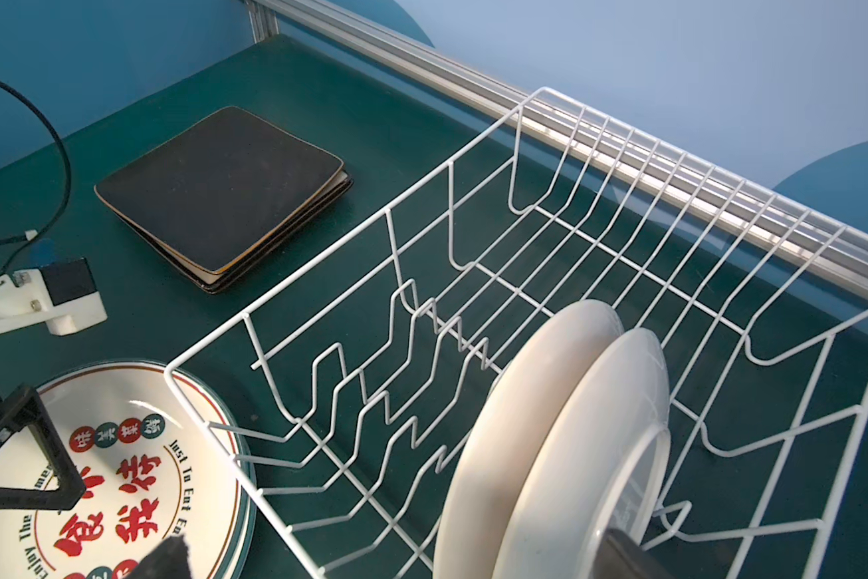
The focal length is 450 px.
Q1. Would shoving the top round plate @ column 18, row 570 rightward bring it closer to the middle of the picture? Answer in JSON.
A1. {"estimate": "yes"}

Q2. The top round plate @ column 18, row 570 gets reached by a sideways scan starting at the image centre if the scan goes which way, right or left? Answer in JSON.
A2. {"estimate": "left"}

